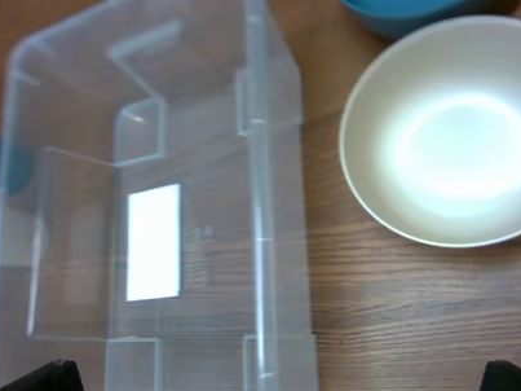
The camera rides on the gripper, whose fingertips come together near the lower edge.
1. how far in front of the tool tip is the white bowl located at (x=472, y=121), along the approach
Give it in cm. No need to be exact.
28 cm
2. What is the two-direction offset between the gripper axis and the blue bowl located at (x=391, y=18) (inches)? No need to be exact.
4 in to the right, 3 in up
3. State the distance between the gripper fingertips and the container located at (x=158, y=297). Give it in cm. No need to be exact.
38 cm
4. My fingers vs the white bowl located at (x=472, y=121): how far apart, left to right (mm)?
163 mm to the right
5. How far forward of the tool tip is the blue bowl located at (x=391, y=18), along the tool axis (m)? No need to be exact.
0.30 m
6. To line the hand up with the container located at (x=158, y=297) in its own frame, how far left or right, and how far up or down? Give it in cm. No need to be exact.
13 cm to the left, 18 cm down
